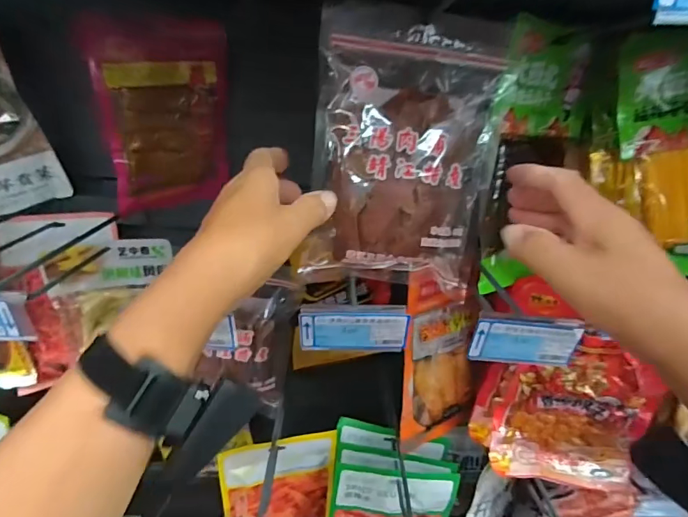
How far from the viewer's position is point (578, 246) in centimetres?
28.4

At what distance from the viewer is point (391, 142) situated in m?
0.39

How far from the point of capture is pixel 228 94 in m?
0.59

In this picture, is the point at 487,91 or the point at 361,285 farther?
the point at 361,285

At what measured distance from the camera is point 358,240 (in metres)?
0.41

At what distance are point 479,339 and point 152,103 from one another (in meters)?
0.46

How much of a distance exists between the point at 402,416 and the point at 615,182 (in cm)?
37.4

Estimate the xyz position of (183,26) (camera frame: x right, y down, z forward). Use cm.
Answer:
(-18.9, -27.2, 53.4)

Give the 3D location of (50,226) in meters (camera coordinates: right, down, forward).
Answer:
(-0.417, -0.045, 0.629)

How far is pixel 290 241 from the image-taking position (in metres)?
0.30

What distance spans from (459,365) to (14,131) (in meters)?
0.65

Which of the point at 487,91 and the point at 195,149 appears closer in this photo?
the point at 487,91

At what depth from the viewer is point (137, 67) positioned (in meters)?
0.52

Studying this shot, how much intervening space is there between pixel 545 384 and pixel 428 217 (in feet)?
0.90

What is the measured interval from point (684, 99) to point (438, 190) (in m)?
0.31

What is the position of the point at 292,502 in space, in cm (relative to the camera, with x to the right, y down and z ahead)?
(-7.5, 35.2, 62.8)

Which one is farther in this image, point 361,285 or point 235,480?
point 361,285

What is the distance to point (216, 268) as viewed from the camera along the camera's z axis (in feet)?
0.84

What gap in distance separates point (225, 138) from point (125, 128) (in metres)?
0.13

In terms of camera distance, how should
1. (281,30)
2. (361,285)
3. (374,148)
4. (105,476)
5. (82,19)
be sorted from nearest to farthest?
1. (105,476)
2. (374,148)
3. (82,19)
4. (281,30)
5. (361,285)

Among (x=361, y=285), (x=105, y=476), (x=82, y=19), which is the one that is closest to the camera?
(x=105, y=476)

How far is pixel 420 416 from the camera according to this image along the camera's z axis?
56.7 centimetres

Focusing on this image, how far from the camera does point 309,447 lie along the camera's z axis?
2.021 feet
